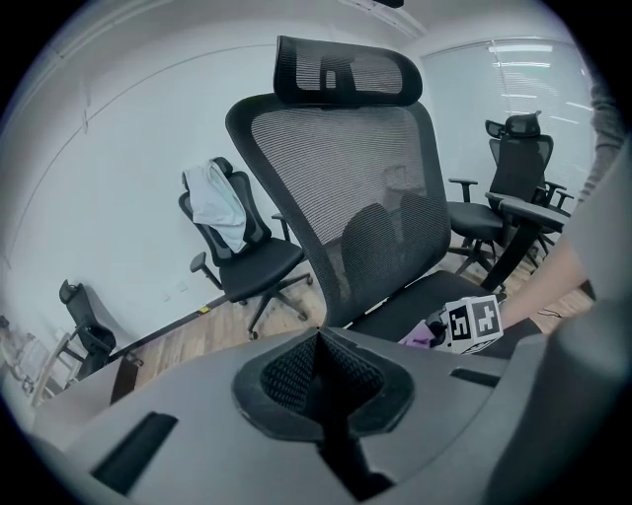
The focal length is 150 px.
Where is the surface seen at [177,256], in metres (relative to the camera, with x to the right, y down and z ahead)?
(-1.130, 0.019, 0.966)

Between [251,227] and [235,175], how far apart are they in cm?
40.6

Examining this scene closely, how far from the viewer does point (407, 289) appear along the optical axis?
0.450m

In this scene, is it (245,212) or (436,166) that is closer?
(436,166)

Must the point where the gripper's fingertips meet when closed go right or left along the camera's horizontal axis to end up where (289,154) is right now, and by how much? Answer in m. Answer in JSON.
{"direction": "left", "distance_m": 0.052}

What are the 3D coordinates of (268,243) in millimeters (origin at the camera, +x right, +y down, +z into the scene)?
(-353, -86, 1081)

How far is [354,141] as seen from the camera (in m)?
0.250

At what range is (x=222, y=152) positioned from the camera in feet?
2.805

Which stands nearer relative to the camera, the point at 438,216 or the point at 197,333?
the point at 438,216

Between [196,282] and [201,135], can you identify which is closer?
[201,135]

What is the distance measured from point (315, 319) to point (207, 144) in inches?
57.03

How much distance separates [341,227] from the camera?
0.274 metres

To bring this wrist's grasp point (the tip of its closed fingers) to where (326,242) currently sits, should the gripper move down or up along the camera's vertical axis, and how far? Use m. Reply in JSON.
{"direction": "up", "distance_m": 0.076}

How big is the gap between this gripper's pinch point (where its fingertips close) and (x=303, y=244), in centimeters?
16.2

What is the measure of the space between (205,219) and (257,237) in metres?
0.384

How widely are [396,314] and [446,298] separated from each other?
0.556 feet

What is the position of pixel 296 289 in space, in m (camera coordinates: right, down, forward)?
(-0.156, 0.289, 1.213)

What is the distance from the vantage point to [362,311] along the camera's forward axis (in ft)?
1.138

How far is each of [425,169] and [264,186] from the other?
0.387m

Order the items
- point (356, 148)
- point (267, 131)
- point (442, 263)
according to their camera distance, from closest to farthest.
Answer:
point (267, 131) → point (356, 148) → point (442, 263)

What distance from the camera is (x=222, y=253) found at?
3.161 feet

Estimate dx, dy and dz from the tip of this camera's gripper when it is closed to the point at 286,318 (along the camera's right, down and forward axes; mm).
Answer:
(-213, 401, 901)

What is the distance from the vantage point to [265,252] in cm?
96.7

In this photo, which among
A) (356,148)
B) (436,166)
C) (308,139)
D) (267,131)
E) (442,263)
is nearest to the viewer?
(267,131)

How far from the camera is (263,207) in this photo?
1.086 metres

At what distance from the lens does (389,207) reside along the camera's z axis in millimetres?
299

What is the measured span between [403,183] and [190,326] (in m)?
1.842
